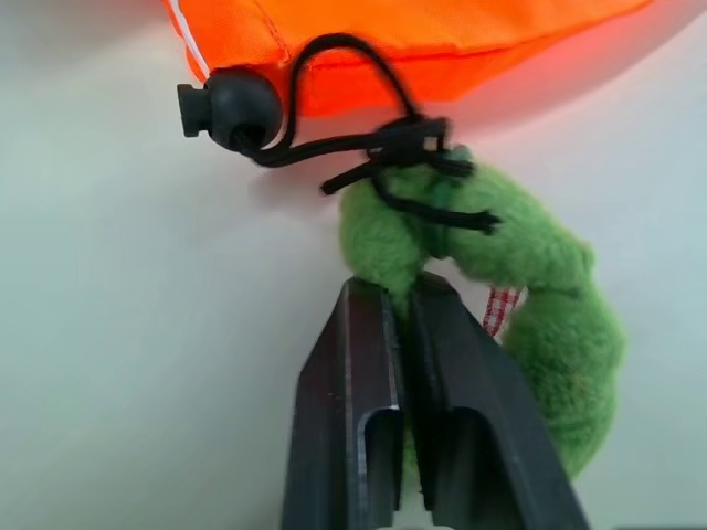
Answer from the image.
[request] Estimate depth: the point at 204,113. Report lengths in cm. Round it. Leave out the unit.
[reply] 8
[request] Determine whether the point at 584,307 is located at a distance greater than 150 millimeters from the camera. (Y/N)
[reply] N
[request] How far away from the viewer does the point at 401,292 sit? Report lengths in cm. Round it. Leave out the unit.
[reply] 8
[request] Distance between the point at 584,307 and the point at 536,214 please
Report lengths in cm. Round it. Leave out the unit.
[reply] 2
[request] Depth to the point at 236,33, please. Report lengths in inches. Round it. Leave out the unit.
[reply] 4
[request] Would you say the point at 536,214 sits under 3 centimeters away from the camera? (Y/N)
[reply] N
